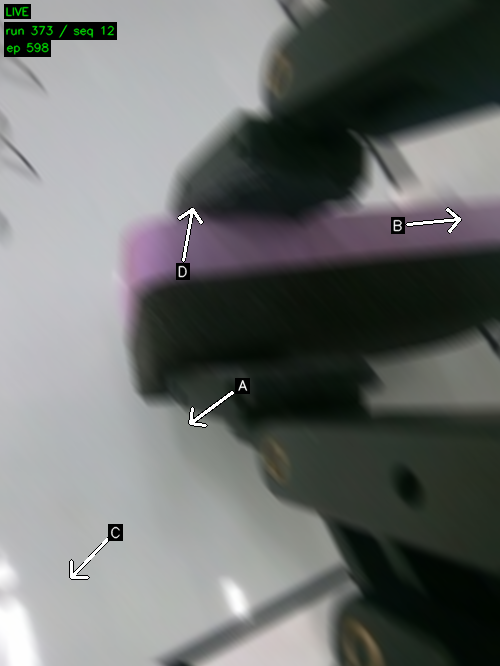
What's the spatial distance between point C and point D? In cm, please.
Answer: 10.0
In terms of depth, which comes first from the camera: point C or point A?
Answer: point C
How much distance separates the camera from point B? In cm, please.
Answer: 12.3
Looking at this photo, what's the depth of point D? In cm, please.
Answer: 10.4
